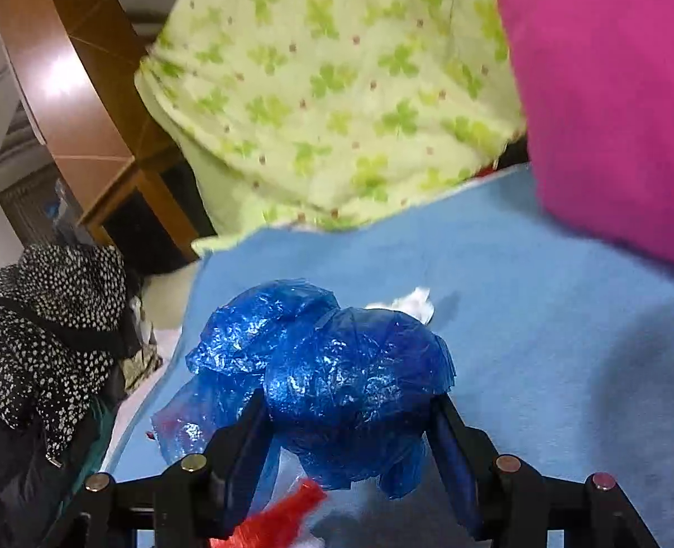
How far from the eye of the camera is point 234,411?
11.4 centimetres

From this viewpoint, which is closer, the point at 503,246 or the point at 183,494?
the point at 183,494

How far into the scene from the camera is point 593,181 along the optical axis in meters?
0.266

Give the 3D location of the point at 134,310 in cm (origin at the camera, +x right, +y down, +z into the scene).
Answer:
(-55.6, 8.8, 82.4)

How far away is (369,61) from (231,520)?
3.157 feet

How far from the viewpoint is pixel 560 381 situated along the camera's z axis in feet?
0.708

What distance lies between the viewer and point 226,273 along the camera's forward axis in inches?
27.25

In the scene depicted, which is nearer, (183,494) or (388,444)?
(183,494)

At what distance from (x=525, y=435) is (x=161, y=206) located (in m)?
1.078

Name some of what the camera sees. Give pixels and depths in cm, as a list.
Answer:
- blue bag (340, 375): 10.0 cm

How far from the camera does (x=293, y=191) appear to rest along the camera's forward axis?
862mm

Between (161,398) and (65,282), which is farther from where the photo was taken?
(65,282)

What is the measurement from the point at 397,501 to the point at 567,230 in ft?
1.187

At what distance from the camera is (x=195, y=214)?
1086 millimetres

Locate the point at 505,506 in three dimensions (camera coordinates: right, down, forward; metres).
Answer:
(0.038, 0.052, 0.058)

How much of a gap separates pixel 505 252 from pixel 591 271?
4.71 inches

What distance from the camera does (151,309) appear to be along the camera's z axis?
85.8 cm

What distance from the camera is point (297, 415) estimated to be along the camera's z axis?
0.321ft
